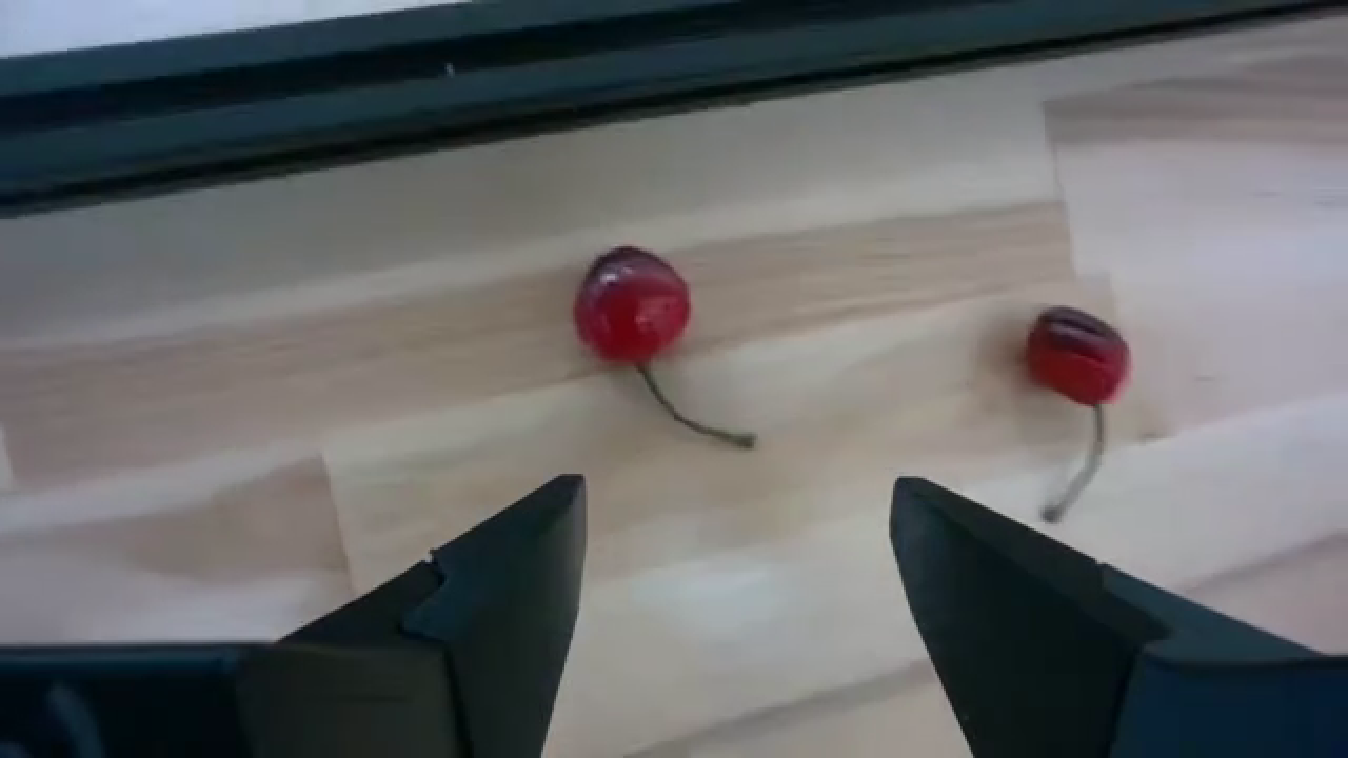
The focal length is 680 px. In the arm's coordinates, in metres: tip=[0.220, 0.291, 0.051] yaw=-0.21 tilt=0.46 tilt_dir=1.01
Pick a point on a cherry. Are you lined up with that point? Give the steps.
Cherry: pixel (630, 310)
Spot straight below the gripper: (692, 488)
Gap right in the picture ≈ -0.016 m
Gap up in the picture ≈ 0.036 m
Picture right, in the arm's axes = (cos(yaw), sin(yaw)) = (cos(-0.21), sin(-0.21)) = (0.978, -0.208)
Picture up, in the arm's axes = (-sin(yaw), cos(yaw)) = (0.208, 0.978)
Move = gap right · picture right + gap up · picture up = -0.016 · (0.978, -0.208) + 0.036 · (0.208, 0.978) = (-0.008, 0.039) m
Goal = tip + move = (0.220, 0.291) + (-0.008, 0.039) = (0.212, 0.330) m
Distance to move = √((-0.008)² + 0.039²) = 0.040 m
Lined up (within 0.02 m)? 0.040 ≥ 0.02, so no
